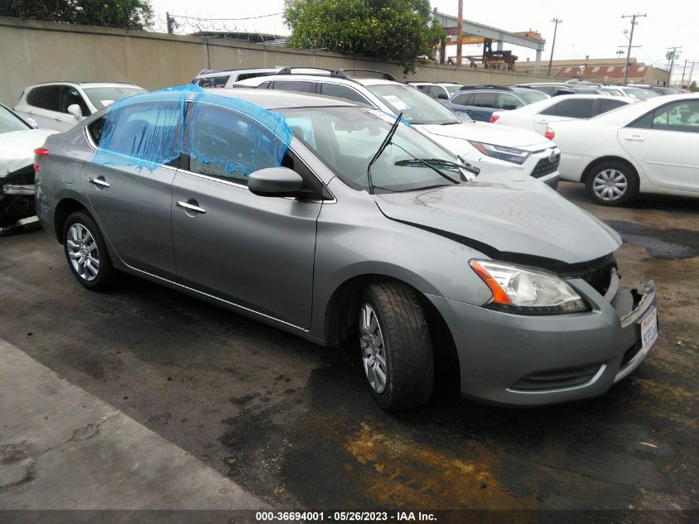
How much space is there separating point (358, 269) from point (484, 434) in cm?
105

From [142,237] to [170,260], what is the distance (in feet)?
1.03

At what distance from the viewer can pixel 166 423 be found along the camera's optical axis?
118 inches

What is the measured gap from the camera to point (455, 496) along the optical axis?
2.46 meters

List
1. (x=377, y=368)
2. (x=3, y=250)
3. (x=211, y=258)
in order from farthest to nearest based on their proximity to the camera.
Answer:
1. (x=3, y=250)
2. (x=211, y=258)
3. (x=377, y=368)

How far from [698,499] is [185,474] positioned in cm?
223

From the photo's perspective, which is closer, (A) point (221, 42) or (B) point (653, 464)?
(B) point (653, 464)

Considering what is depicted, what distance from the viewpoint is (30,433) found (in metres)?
2.91

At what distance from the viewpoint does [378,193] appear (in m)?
3.21

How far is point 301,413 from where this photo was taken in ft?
10.1

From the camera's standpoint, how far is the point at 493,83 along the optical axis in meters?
35.9

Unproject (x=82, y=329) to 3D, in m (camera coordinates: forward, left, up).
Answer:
(4.10, 1.91, -0.48)

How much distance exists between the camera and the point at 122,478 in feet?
8.46

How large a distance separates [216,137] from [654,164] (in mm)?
6094

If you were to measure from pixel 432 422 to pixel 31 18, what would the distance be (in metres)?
13.7

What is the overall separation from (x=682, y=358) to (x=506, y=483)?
1.78 meters

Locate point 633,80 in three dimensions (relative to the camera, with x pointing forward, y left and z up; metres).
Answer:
(70.10, -34.89, 22.24)

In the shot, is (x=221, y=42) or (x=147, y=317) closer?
(x=147, y=317)

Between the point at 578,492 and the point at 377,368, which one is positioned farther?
the point at 377,368

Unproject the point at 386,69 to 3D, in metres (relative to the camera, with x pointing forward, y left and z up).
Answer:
(23.72, -1.53, 7.97)

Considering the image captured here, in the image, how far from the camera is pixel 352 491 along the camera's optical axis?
249 centimetres

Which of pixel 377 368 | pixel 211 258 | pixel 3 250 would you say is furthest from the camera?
pixel 3 250

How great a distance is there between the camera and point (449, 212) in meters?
2.97
